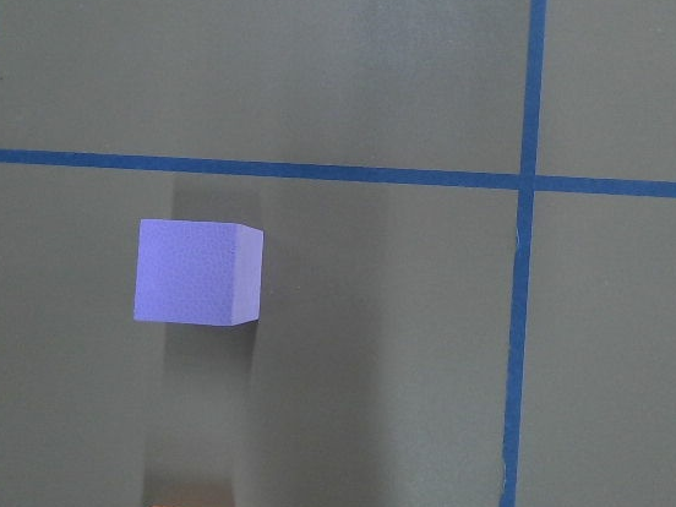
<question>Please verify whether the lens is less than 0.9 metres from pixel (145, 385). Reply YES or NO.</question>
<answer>YES.</answer>
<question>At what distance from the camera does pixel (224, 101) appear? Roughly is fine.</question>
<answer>0.40 metres.</answer>
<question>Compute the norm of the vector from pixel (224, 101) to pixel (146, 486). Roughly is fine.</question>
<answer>0.27 metres.</answer>
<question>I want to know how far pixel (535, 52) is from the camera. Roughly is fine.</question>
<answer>0.37 metres.</answer>
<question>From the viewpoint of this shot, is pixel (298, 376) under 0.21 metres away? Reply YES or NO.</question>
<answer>NO.</answer>
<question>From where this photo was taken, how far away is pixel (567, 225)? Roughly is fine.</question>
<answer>0.37 metres.</answer>
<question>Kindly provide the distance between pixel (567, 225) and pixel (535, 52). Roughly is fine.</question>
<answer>0.12 metres.</answer>
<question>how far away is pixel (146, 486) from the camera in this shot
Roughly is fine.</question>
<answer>0.39 metres.</answer>
